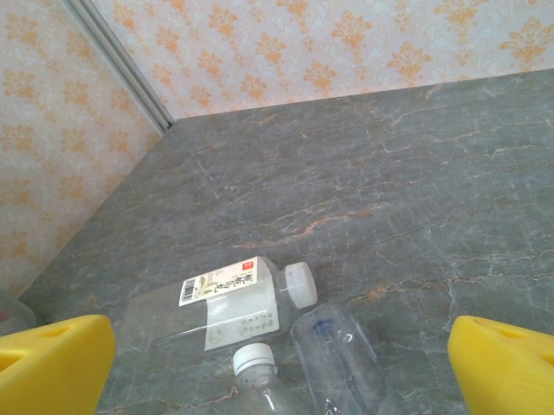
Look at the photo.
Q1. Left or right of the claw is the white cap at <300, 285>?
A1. The white cap at <300, 285>? right.

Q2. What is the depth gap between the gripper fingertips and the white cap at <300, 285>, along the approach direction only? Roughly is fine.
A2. 16 centimetres.

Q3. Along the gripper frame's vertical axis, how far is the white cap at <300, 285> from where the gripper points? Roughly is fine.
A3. Move 12 centimetres down.

